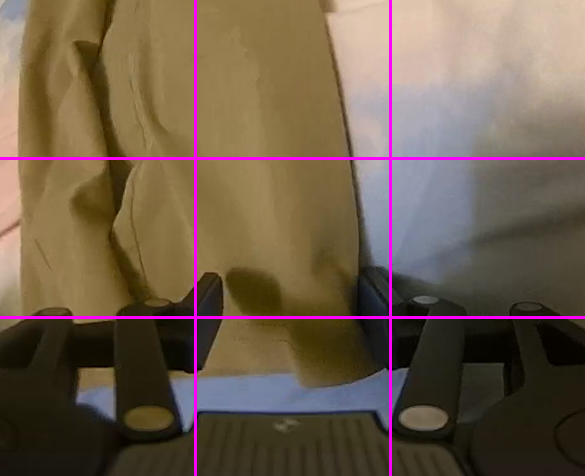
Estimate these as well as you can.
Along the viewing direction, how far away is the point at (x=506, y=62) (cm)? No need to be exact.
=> 12 centimetres from the camera.
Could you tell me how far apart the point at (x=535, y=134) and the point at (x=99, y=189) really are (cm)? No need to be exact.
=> About 19 centimetres.
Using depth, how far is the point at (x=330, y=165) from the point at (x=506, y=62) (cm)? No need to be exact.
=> I get 7 centimetres.
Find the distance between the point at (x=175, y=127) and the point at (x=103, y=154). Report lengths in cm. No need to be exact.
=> About 6 centimetres apart.
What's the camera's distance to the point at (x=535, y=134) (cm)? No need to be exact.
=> It's roughly 12 centimetres from the lens.
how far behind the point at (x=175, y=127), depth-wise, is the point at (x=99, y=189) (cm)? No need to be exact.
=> About 3 centimetres.
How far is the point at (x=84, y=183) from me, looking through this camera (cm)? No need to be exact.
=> Somewhere near 22 centimetres.
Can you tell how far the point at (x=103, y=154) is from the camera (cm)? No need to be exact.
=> 22 centimetres from the camera.
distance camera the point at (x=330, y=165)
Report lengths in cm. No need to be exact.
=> It's 16 centimetres away.
